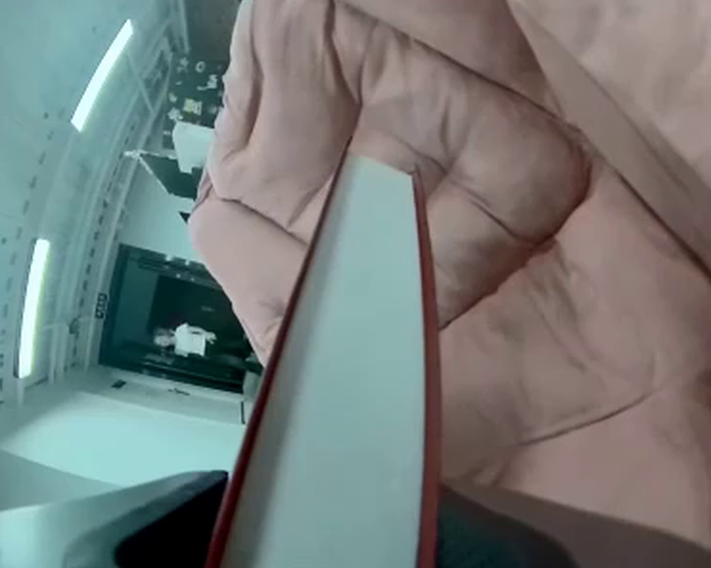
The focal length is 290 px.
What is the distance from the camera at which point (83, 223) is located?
2.407 m

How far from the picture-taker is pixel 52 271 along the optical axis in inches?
79.64

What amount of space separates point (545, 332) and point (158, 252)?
4318 mm

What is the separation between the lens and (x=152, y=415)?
7.842ft

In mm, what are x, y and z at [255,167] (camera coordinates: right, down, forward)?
(-150, -184, 428)

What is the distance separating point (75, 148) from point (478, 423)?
355.0 cm

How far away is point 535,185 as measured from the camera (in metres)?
0.281

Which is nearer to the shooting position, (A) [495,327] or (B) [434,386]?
(B) [434,386]

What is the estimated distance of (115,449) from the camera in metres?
1.615

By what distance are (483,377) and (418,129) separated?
0.295 m

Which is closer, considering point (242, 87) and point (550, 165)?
point (550, 165)

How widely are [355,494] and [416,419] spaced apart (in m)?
0.030

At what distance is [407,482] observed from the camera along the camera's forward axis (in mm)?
72

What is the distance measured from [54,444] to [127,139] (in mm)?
3560

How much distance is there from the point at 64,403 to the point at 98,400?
400 mm

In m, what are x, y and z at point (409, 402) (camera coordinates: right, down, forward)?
(0.018, 0.037, 0.088)

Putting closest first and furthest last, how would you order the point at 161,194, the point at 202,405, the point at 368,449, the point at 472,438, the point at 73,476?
the point at 368,449
the point at 472,438
the point at 73,476
the point at 202,405
the point at 161,194

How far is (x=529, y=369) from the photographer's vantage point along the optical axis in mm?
283

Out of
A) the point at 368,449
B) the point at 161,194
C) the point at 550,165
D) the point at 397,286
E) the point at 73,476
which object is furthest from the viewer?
the point at 161,194

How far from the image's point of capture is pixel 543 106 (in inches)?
9.66

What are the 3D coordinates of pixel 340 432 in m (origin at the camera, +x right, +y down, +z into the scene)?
(-0.004, 0.043, 0.077)

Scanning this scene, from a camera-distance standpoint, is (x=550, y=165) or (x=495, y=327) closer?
(x=550, y=165)

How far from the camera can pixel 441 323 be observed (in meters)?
0.403
